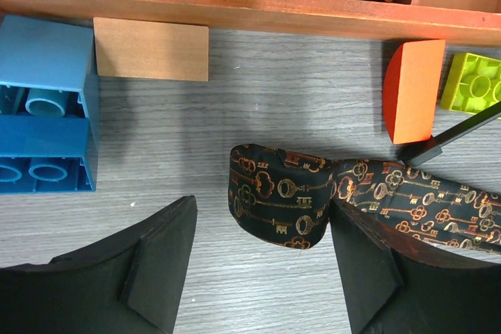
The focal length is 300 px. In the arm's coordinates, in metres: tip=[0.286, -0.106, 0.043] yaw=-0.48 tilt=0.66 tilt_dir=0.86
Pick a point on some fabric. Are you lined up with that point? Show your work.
Fabric: pixel (286, 184)
Going straight down, the gripper lands at: (260, 204)
Offset right in the image ≈ 0.008 m
Offset up in the image ≈ 0.017 m
Image right, in the arm's axes = (cos(yaw), sin(yaw)) = (cos(-0.48), sin(-0.48)) = (0.887, -0.462)
Image up, in the arm's axes = (-sin(yaw), cos(yaw)) = (0.462, 0.887)
Move = offset right × image right + offset up × image up = 0.008 × (0.887, -0.462) + 0.017 × (0.462, 0.887) = (0.015, 0.011) m
Target = tip + move = (0.286, -0.106) + (0.015, 0.011) = (0.301, -0.095) m
Length of the move = √(0.015² + 0.011²) = 0.019 m
Lined up (within 0.02 m)? 0.019 < 0.02, so yes
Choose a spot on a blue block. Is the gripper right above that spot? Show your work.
Blue block: pixel (34, 152)
Going straight down, the gripper lands at: (260, 204)
Offset right in the image ≈ -0.088 m
Offset up in the image ≈ 0.032 m
Image right, in the arm's axes = (cos(yaw), sin(yaw)) = (cos(-0.48), sin(-0.48)) = (0.887, -0.462)
Image up, in the arm's axes = (-sin(yaw), cos(yaw)) = (0.462, 0.887)
Move = offset right × image right + offset up × image up = -0.088 × (0.887, -0.462) + 0.032 × (0.462, 0.887) = (-0.063, 0.069) m
Target = tip + move = (0.286, -0.106) + (-0.063, 0.069) = (0.223, -0.037) m
Length of the move = √((-0.063)² + 0.069²) = 0.093 m
Lined up (within 0.02 m)? 0.093 ≥ 0.02, so no
